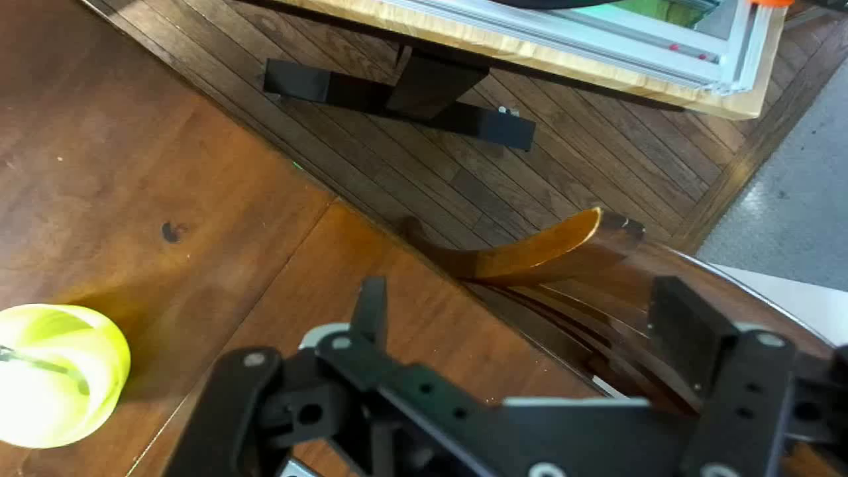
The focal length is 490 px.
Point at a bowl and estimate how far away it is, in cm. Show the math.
Pixel: (118, 370)
Edges: (65, 305), (65, 445)
Apparent size = 445 - 305 = 140 px
Actual size: about 11.0 cm
Distance = focal length * actual size / apparent size = 490 * 11.0 / 140 = 38.5 cm
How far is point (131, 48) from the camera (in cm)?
42.0
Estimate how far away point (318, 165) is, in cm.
123.6
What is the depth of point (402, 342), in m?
0.487
